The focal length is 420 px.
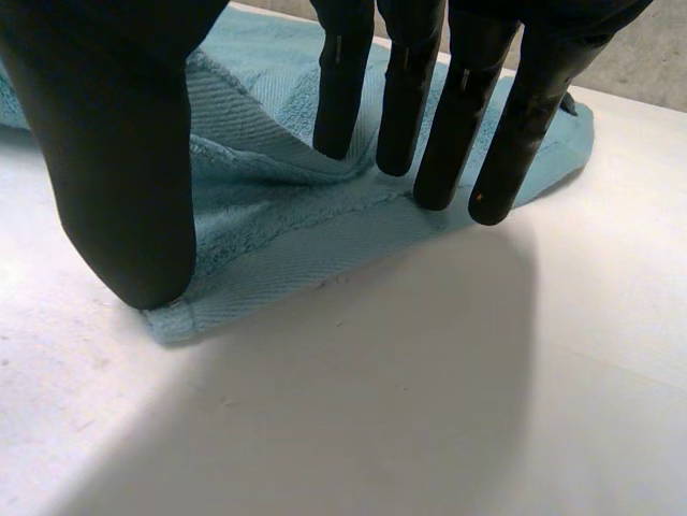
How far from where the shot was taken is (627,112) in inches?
19.44

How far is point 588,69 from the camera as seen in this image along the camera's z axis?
533mm

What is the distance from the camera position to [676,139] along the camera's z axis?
0.452 meters

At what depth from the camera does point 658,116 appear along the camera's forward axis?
1.622ft

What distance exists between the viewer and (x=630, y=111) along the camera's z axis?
0.498 meters

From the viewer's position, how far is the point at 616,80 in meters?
0.528

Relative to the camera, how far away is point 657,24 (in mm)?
488

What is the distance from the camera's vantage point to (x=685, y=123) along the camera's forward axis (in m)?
0.484

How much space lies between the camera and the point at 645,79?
1.698 feet
